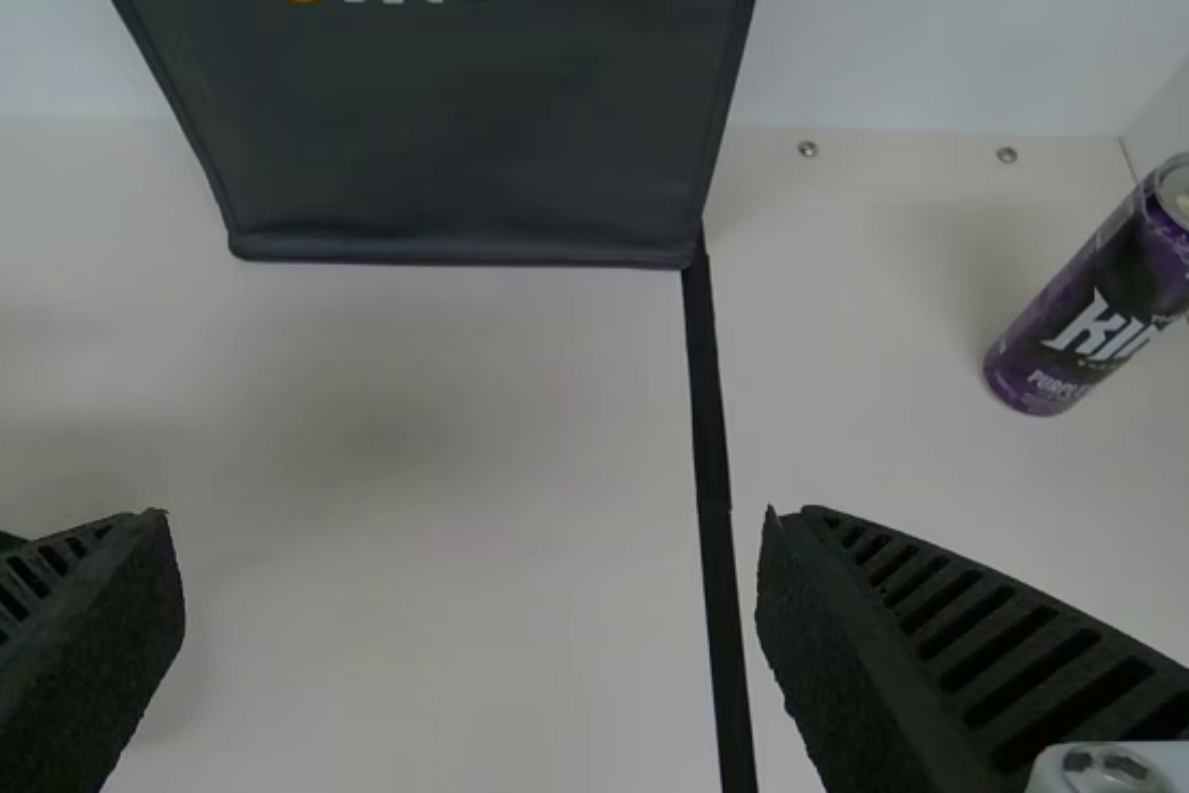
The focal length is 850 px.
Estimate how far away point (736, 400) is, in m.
0.50
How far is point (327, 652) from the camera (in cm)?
43.3
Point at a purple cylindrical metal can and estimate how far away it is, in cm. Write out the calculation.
Pixel: (1110, 299)
Endpoints: (1079, 248), (1161, 330)
Size in pixels = √((1161 − 1079)² + (330 − 248)²) = 116 px
Real size ≈ 5.6 cm
Distance = focal length × real size / size in pixels = 850 × 5.6 / 116 = 41.0 cm
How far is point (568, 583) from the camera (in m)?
0.45
